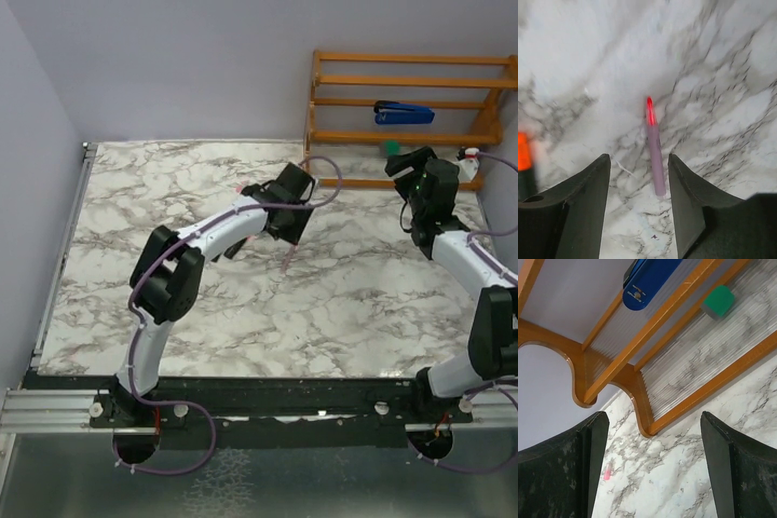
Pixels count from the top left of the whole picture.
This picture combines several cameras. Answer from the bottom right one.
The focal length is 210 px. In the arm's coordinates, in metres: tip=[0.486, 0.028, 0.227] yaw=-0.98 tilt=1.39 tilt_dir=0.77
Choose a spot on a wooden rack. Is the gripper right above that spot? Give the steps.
Wooden rack: at (741, 367)
Spot straight below the gripper: (769, 450)
Gap right in the picture ≈ -0.003 m
Gap up in the picture ≈ 0.118 m
Picture right, in the arm's axes = (cos(yaw), sin(yaw)) = (cos(-0.98), sin(-0.98)) = (0.557, -0.830)
Picture up, in the arm's axes = (-sin(yaw), cos(yaw)) = (0.830, 0.557)
Move = gap right × picture right + gap up × picture up = -0.003 × (0.557, -0.830) + 0.118 × (0.830, 0.557) = (0.096, 0.068) m
Goal = tip + move = (0.486, 0.028) + (0.096, 0.068) = (0.582, 0.096) m
Distance to move = √(0.096² + 0.068²) = 0.118 m
Lined up (within 0.02 m)? 0.118 ≥ 0.02, so no
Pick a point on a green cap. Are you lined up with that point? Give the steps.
Green cap: at (719, 301)
Spot straight below the gripper: (769, 450)
Gap right in the picture ≈ -0.008 m
Gap up in the picture ≈ 0.243 m
Picture right, in the arm's axes = (cos(yaw), sin(yaw)) = (cos(-0.98), sin(-0.98)) = (0.557, -0.830)
Picture up, in the arm's axes = (-sin(yaw), cos(yaw)) = (0.830, 0.557)
Move = gap right × picture right + gap up × picture up = -0.008 × (0.557, -0.830) + 0.243 × (0.830, 0.557) = (0.197, 0.142) m
Goal = tip + move = (0.486, 0.028) + (0.197, 0.142) = (0.683, 0.170) m
Distance to move = √(0.197² + 0.142²) = 0.243 m
Lined up (within 0.02 m)? 0.243 ≥ 0.02, so no
